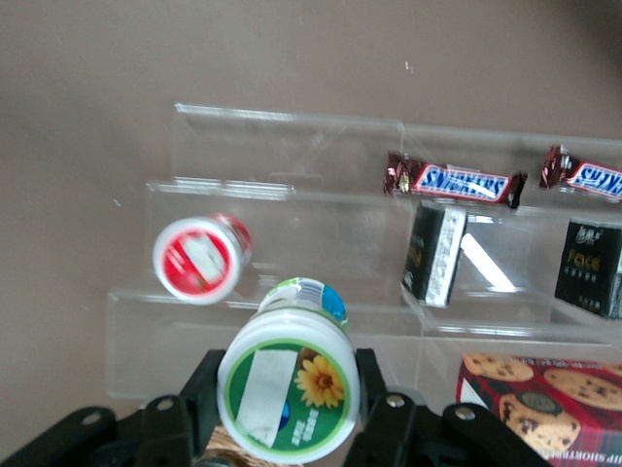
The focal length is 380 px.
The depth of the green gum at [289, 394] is thirteen centimetres.
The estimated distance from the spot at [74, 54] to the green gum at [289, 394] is forty-three centimetres.
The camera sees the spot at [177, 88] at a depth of thirty-nine centimetres.
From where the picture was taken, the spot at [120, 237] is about forty-one centimetres away.
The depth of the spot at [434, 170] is thirty-seven centimetres.
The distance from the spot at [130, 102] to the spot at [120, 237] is fifteen centimetres.
